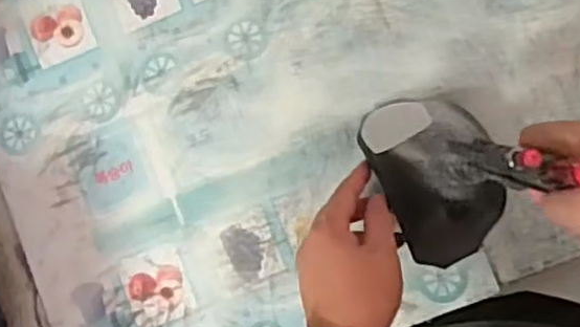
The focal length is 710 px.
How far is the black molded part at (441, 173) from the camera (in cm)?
59.7
